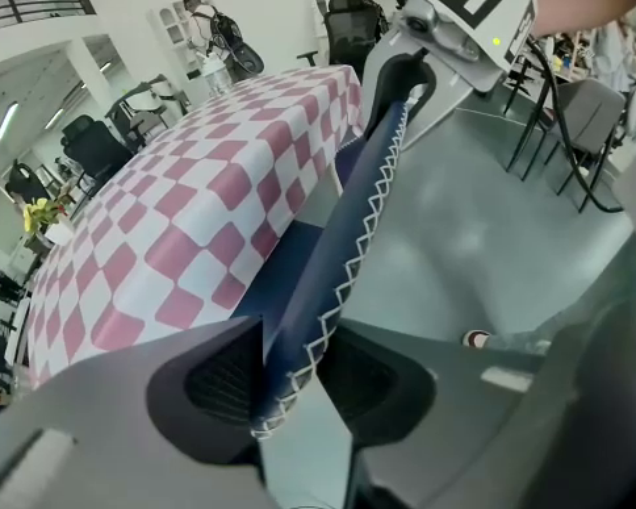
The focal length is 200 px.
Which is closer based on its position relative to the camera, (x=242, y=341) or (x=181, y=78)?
(x=242, y=341)

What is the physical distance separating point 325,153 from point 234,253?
1.284 ft

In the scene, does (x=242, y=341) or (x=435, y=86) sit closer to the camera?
(x=242, y=341)

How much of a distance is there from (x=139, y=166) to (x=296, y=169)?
1.514 feet

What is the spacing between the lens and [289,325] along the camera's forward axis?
0.089m

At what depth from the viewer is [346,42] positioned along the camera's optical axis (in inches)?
44.14

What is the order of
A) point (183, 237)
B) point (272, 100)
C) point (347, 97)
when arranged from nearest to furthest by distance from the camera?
point (183, 237)
point (272, 100)
point (347, 97)

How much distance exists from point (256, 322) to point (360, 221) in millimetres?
72

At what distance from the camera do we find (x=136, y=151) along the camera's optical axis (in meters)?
1.373

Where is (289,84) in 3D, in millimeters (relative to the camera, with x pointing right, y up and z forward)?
(-72, 513, 464)

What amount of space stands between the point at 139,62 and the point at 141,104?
1.144 metres

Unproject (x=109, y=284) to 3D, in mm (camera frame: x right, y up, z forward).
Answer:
(-292, -57, 194)

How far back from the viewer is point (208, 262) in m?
0.295

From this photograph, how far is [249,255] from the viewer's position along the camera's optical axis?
15.38 inches

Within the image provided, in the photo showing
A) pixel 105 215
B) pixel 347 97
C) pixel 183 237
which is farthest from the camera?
pixel 347 97

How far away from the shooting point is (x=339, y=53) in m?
1.237

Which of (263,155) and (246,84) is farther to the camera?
(246,84)

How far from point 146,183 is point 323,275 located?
0.468 m

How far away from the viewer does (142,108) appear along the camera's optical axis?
58.32 inches

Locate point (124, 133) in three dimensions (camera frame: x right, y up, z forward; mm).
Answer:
(-2435, 1465, 1482)

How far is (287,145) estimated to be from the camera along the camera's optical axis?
0.360 meters

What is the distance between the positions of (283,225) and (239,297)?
196 millimetres

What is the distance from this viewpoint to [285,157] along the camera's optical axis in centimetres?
37.1
